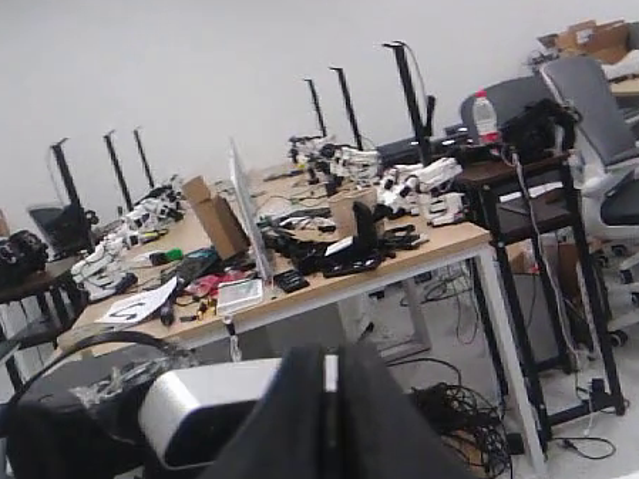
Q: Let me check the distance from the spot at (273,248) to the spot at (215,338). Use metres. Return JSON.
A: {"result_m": 0.563}
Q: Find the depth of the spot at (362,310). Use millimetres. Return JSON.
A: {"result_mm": 3503}
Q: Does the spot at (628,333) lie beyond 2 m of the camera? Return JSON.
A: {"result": true}
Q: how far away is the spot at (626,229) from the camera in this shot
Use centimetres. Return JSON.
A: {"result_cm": 241.5}
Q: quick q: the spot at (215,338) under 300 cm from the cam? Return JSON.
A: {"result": true}
